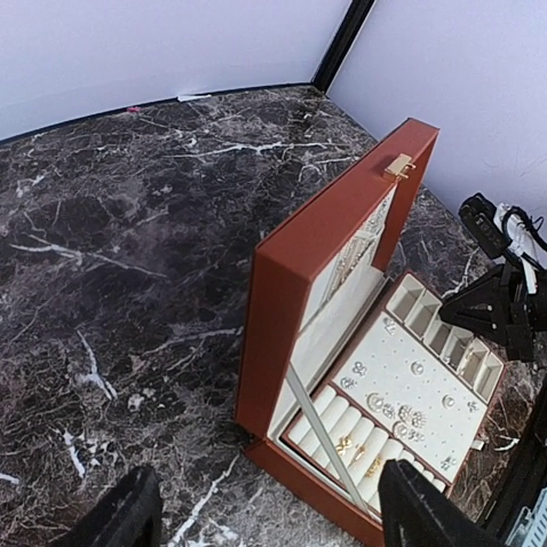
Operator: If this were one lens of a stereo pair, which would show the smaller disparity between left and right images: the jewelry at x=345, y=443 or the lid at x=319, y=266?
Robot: the jewelry
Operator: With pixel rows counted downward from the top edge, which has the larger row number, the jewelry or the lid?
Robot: the jewelry
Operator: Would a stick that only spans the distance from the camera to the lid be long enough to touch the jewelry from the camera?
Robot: no
